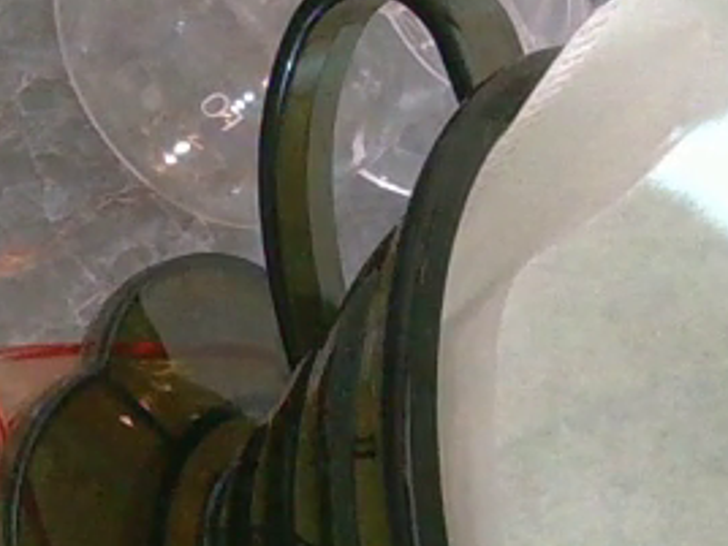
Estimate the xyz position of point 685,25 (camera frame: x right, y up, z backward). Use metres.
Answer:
(0.032, 0.025, -0.115)

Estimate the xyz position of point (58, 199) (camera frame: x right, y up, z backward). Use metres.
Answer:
(-0.078, 0.019, -0.264)

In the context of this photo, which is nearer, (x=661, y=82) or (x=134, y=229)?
(x=661, y=82)

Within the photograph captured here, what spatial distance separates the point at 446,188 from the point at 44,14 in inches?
8.46

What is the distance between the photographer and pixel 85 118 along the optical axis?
27.8 centimetres

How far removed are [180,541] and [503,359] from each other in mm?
78

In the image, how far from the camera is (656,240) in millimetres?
109

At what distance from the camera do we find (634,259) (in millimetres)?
106

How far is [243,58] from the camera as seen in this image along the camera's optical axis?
0.327 metres

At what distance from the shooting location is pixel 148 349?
16.0cm

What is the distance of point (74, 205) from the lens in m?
0.268

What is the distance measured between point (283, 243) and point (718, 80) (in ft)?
0.178

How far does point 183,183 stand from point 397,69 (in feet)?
0.346

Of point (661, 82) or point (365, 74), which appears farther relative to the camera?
point (365, 74)

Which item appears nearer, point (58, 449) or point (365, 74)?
point (58, 449)

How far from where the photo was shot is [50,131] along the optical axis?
268mm

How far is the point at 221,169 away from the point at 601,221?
215 mm

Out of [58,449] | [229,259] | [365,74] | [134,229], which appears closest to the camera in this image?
[58,449]

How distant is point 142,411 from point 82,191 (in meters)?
0.129

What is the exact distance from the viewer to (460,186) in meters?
0.093

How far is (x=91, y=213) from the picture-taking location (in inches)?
10.67

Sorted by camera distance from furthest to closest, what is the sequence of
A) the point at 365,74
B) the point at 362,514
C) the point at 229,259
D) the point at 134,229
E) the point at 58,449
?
the point at 365,74
the point at 134,229
the point at 229,259
the point at 58,449
the point at 362,514

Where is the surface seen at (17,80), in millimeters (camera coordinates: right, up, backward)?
(-89, 50, -265)
